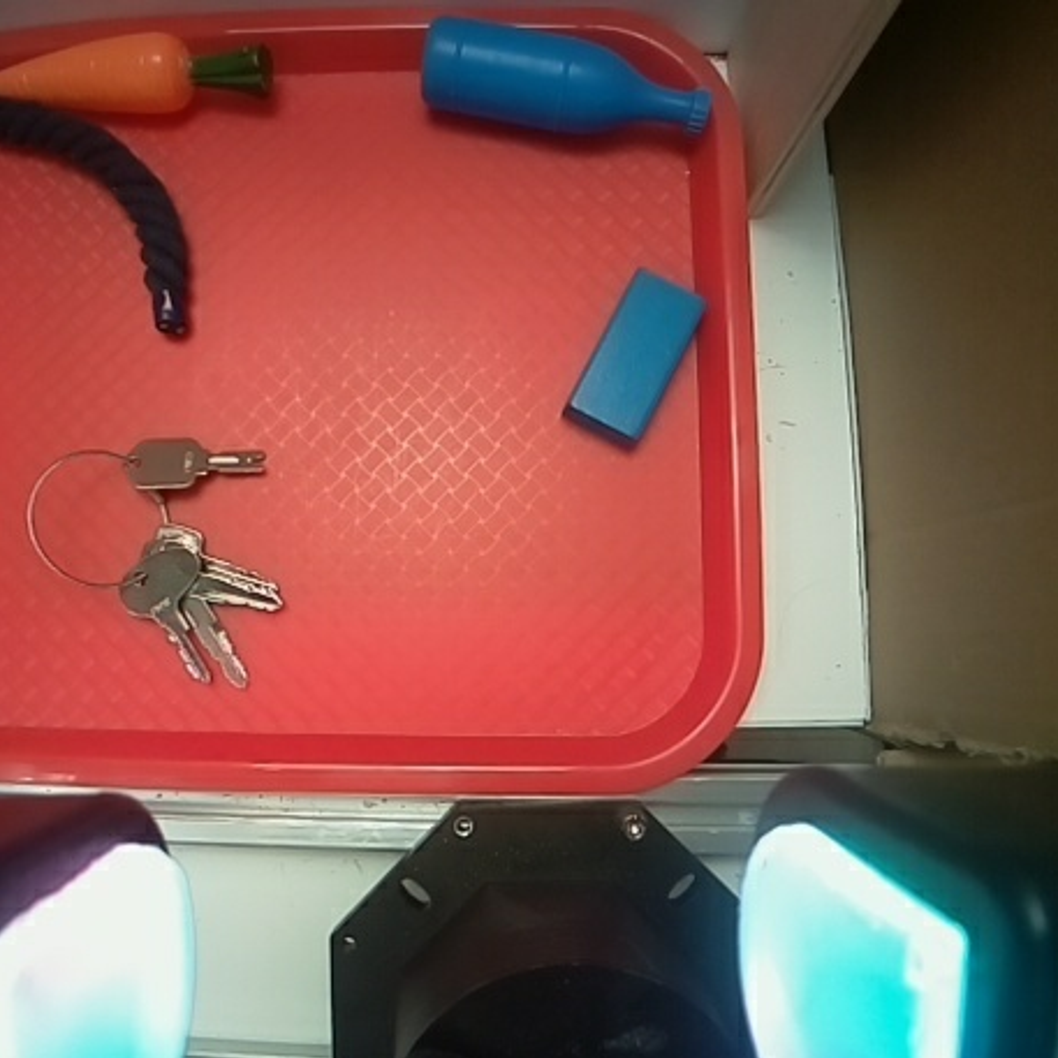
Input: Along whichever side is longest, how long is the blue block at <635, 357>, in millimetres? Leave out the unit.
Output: 65
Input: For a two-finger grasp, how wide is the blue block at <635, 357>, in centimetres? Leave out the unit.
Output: 2.8
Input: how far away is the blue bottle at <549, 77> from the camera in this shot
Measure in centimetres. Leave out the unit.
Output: 28.3
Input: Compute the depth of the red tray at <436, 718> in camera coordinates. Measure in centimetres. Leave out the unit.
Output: 28.3
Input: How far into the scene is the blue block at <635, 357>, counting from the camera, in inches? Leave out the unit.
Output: 11.2
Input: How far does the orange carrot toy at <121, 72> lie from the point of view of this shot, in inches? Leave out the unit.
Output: 11.5
